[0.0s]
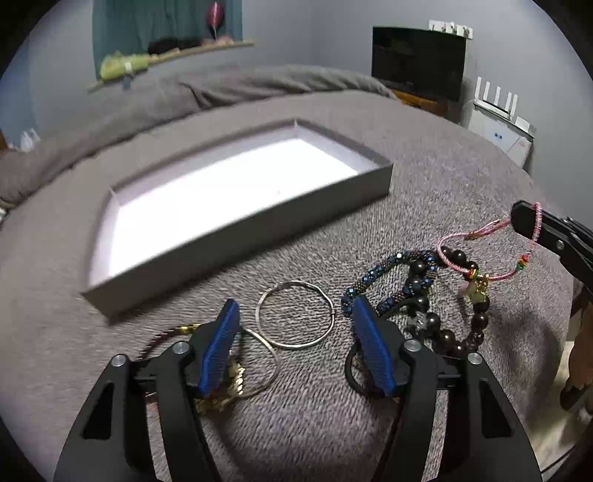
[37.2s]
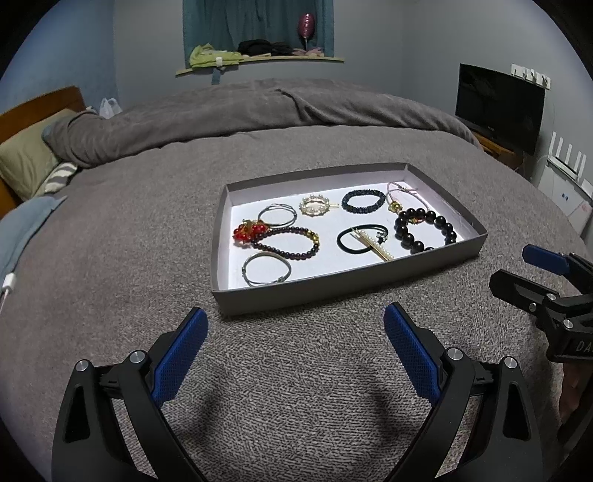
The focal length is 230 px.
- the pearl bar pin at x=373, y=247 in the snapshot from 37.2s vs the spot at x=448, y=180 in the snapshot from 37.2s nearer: the pearl bar pin at x=373, y=247 in the snapshot from 37.2s
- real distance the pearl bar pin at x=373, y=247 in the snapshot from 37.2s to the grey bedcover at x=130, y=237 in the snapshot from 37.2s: 0.329 m
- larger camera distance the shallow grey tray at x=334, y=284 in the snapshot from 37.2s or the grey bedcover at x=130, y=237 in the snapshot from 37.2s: the grey bedcover
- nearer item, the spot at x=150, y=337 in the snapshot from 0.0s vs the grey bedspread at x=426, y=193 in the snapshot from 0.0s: the spot at x=150, y=337 in the snapshot from 0.0s
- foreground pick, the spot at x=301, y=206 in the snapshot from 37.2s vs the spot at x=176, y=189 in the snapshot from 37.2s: the spot at x=301, y=206 in the snapshot from 37.2s
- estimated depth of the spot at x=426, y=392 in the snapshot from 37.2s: 0.059 m
